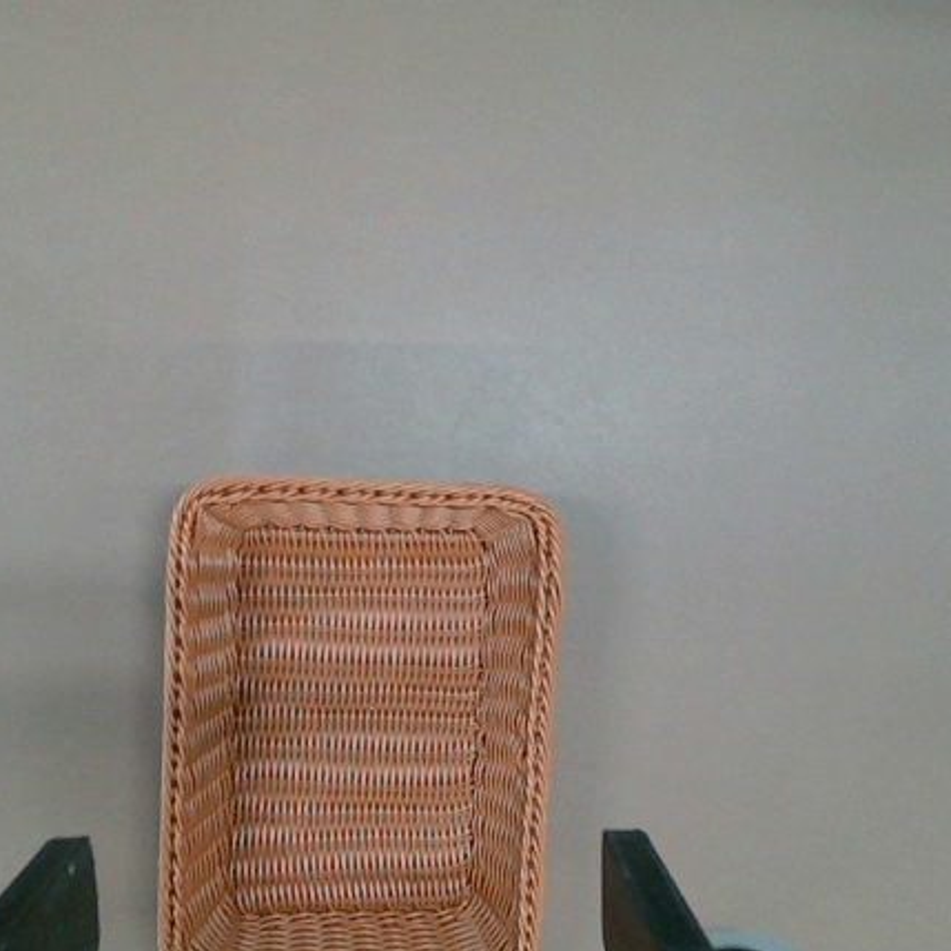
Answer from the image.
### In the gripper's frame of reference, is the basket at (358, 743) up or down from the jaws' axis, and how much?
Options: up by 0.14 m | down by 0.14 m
down by 0.14 m

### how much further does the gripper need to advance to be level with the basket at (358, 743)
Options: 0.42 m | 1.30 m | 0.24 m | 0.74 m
0.42 m

